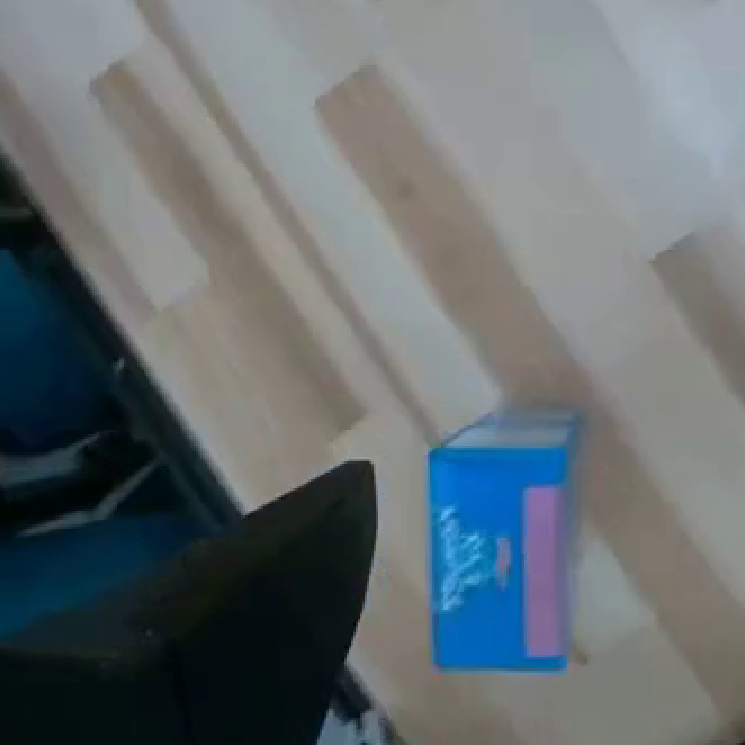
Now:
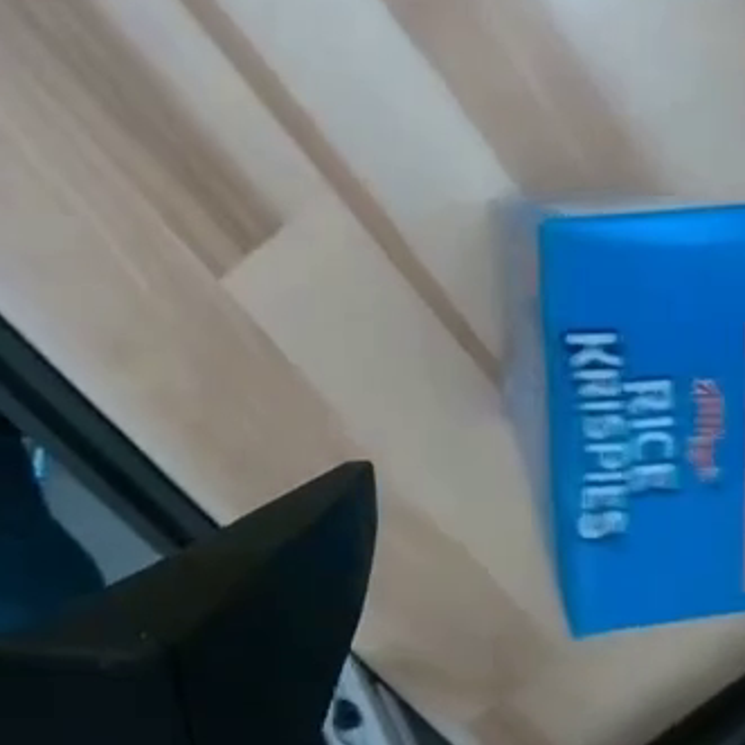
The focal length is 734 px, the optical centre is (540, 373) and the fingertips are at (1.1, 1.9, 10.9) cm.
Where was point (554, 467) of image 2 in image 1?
[430, 572]
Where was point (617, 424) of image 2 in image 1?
[458, 554]
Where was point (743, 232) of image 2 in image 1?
[521, 465]
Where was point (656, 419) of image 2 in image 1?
[474, 554]
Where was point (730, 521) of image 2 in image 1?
[515, 611]
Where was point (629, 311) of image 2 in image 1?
[465, 499]
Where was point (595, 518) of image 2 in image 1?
[448, 601]
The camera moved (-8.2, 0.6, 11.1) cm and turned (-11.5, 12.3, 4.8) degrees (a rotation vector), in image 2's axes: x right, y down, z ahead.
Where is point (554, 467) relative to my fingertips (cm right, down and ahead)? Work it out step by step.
Same point in image 1: (430, 572)
Lens distortion: small
With the camera's turn undone = (430, 572) rotated by (11.5, -12.3, -4.8) degrees = (279, 441)
Parallax in x = 279 - 554 = -275 px
Pixels from centre = 279 - 540 = -261 px
Depth = (focal length * move right - pixels from centre * move ahead) / parallax = (734 * (-8.2) - (-261) * 11.1) / (-275) = (-6018.8 - (-2897.1)) / (-275) = -3121.7 / (-275) = 11.4 cm
Right of the camera = (x - centre x) * depth / focal length = (554 - 540) * 11.4 / 734 = 0.2 cm
Down from the camera = (y - centre y) * depth / focal length = (467 - 373) * 11.4 / 734 = 1.5 cm
Offset = (right, down, depth) - fingertips = (0.2, 1.5, 11.4) - (1.1, 1.9, 10.9) = (-0.9, -0.4, 0.5) cm
Would closing now pinch that exact spot? yes
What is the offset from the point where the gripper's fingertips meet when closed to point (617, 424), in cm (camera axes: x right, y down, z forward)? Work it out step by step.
Same point in image 1: (458, 554)
Lens distortion: small
With the camera's turn undone = (458, 554) rotated by (11.5, -12.3, -4.8) degrees = (307, 420)
Parallax in x = 307 - 617 = -310 px
Pixels from centre = 307 - 540 = -233 px
Depth = (focal length * move right - pixels from centre * move ahead) / parallax = (734 * (-8.2) - (-233) * 11.1) / (-310) = (-6018.8 - (-2586.3)) / (-310) = -3432.5 / (-310) = 11.1 cm
Right of the camera = (x - centre x) * depth / focal length = (617 - 540) * 11.1 / 734 = 1.2 cm
Down from the camera = (y - centre y) * depth / focal length = (424 - 373) * 11.1 / 734 = 0.8 cm
Offset = (right, down, depth) - fingertips = (1.2, 0.8, 11.1) - (1.1, 1.9, 10.9) = (0.1, -1.1, 0.2) cm
Would closing now pinch that exact spot? maybe
